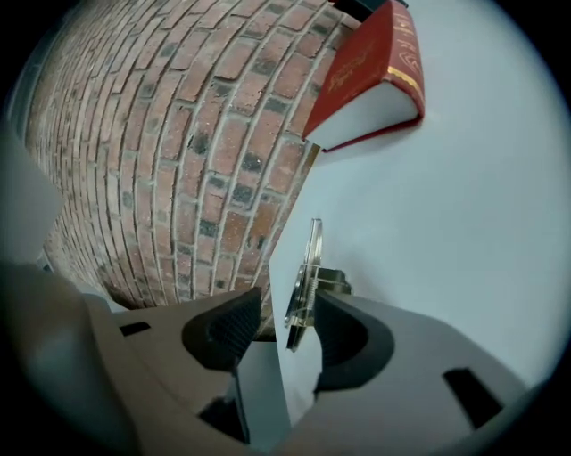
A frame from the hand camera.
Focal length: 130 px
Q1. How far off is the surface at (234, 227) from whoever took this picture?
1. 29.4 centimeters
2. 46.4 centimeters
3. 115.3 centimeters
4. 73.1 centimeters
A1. 1

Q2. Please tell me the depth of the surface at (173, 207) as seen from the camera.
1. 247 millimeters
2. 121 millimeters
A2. 1

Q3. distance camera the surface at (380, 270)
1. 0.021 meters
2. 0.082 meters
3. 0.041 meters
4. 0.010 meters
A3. 2

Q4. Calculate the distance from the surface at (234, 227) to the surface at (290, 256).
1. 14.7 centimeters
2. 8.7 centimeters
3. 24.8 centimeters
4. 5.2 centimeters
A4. 1

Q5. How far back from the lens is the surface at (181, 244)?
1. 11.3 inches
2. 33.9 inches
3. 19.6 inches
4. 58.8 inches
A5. 1

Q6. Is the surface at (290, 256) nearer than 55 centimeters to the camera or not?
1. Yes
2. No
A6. 1

